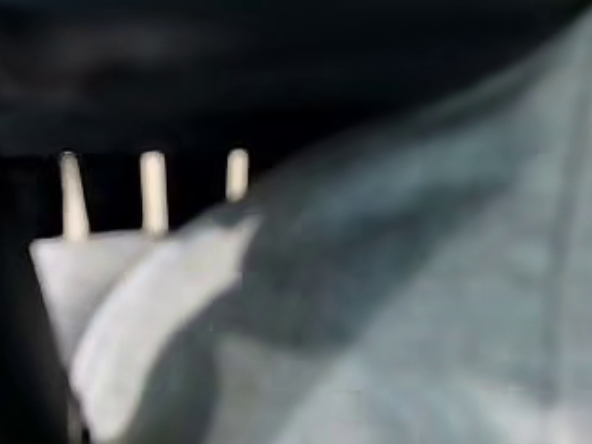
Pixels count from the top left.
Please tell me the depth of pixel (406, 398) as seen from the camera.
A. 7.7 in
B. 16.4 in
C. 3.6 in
C. 3.6 in
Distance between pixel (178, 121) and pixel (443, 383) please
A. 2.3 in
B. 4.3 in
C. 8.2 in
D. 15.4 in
A. 2.3 in
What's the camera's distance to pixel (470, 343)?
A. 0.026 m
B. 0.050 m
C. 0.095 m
C. 0.095 m
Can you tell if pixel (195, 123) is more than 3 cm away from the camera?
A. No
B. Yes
B. Yes
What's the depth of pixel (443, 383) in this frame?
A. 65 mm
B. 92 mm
B. 92 mm
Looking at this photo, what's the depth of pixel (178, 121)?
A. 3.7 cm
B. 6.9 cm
B. 6.9 cm
